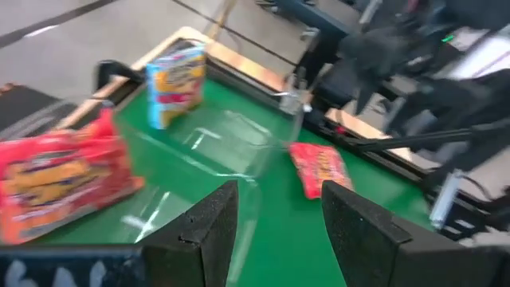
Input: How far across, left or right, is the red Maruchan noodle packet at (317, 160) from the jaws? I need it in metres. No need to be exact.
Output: Right by 0.11 metres
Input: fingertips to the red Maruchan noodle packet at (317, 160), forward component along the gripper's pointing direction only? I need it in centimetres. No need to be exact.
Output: 37 centimetres
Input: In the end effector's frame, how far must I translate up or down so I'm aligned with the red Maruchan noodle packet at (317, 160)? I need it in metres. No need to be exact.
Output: Down by 0.15 metres
